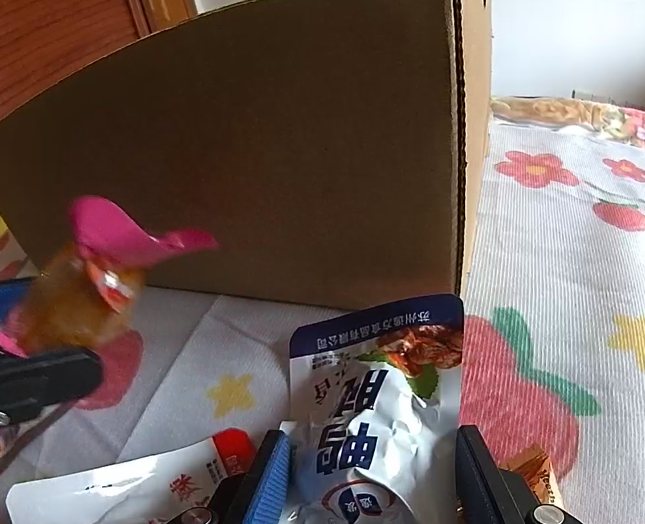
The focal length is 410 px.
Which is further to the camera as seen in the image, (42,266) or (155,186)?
(42,266)

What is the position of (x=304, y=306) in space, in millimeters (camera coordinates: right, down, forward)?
(-8, 19, 177)

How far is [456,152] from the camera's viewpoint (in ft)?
0.35

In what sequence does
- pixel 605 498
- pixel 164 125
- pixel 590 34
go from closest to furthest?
pixel 605 498, pixel 164 125, pixel 590 34

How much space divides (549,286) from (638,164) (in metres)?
0.17

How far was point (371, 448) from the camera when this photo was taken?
0.09 meters

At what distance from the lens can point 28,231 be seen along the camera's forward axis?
22.7 cm

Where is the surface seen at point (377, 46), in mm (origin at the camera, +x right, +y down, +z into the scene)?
(12, -55, 93)

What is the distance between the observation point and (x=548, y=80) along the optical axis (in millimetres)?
1512

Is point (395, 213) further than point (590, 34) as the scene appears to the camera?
No

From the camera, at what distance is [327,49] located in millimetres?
98

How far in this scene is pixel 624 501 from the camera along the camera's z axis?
83mm

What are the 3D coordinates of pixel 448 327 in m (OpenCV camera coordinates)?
(0.038, 0.019, 0.118)

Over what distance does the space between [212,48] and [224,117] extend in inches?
0.92

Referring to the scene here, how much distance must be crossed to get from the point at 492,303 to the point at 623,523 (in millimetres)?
100

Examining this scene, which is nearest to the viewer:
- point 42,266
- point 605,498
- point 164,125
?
point 605,498

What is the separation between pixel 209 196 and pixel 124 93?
0.05 m

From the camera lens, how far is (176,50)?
10.9cm

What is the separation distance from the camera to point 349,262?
14.8cm

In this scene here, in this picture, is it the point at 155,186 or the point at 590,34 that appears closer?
the point at 155,186

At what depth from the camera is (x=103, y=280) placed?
10.1 cm

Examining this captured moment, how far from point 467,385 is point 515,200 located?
0.415 ft

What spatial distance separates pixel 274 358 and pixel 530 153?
22.1cm
